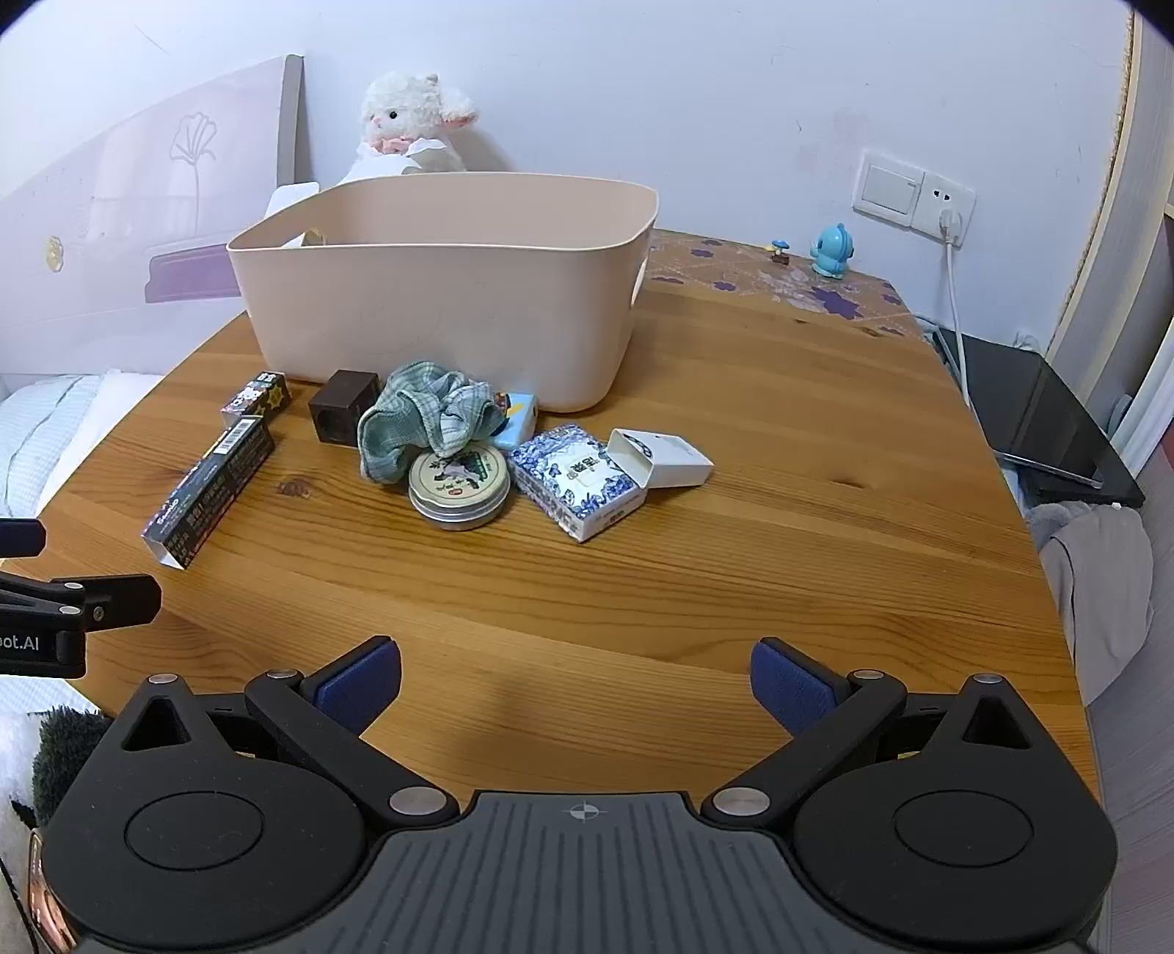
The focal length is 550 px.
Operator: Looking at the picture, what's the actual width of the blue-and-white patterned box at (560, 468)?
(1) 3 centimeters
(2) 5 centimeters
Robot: (2) 5 centimeters
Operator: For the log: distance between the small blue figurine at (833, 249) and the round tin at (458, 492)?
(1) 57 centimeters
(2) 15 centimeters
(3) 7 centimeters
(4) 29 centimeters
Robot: (1) 57 centimeters
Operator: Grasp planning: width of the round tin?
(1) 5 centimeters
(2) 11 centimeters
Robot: (1) 5 centimeters
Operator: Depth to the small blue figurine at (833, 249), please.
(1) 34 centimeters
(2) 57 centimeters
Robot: (2) 57 centimeters
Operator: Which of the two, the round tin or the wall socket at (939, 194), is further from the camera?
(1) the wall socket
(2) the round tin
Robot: (1) the wall socket
